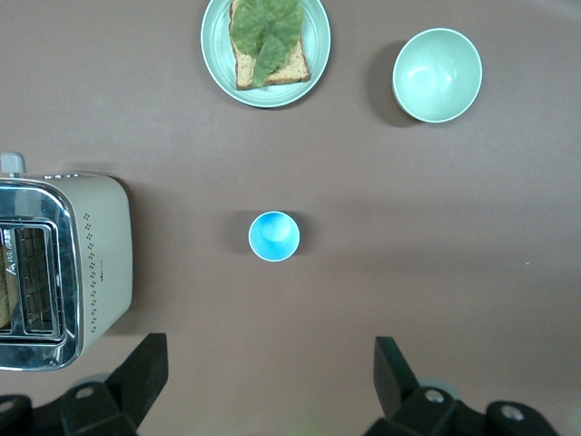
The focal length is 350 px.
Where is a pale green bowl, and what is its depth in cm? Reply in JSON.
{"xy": [437, 81], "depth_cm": 56.5}
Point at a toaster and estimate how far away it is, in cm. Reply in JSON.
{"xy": [65, 222], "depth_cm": 42.5}
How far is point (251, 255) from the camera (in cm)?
62.3
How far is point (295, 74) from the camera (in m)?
0.550
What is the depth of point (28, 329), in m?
0.454
